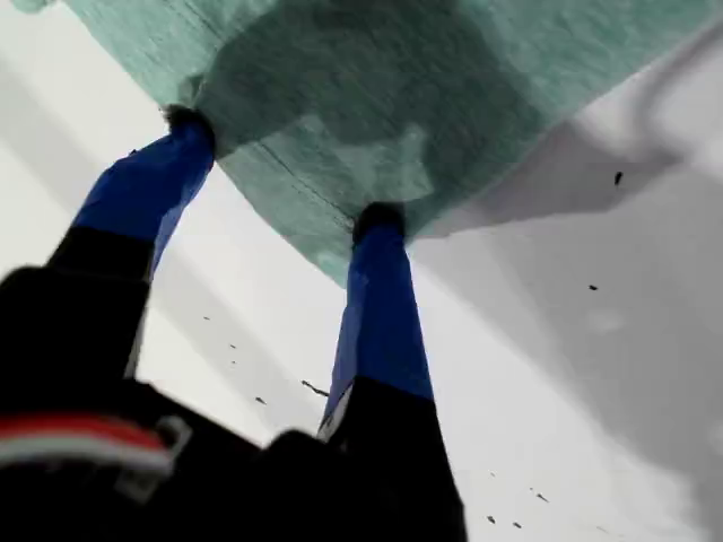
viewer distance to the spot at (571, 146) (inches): 4.9
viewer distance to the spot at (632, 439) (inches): 6.6
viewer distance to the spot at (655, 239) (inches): 4.9
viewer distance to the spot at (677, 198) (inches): 4.6
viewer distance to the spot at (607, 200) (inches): 5.0
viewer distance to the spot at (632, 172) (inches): 4.8
